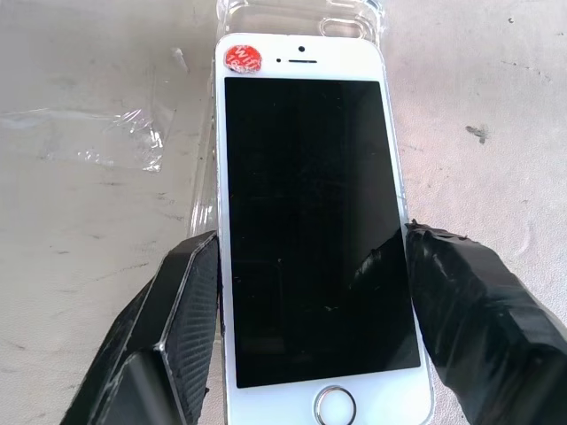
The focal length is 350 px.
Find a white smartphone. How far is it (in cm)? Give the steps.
Location: (323, 345)
Opposite edges: (219, 232), (404, 226)
Apparent span = sqrt((404 - 219)^2 + (232 - 226)^2) = 185 px
Actual span ≈ 5.3 cm
Distance from the camera = focal length * actual span / apparent span = 350 * 5.3 / 185 = 10.0 cm
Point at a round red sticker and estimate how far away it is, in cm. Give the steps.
Location: (243, 59)
Opposite edges: (225, 59), (260, 59)
Apparent span = 260 - 225 = 35 px
Actual span ≈ 1.1 cm
Distance from the camera = focal length * actual span / apparent span = 350 * 1.1 / 35 = 11.0 cm
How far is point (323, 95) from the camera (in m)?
0.11
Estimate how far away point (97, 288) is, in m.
0.10
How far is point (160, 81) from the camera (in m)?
0.12
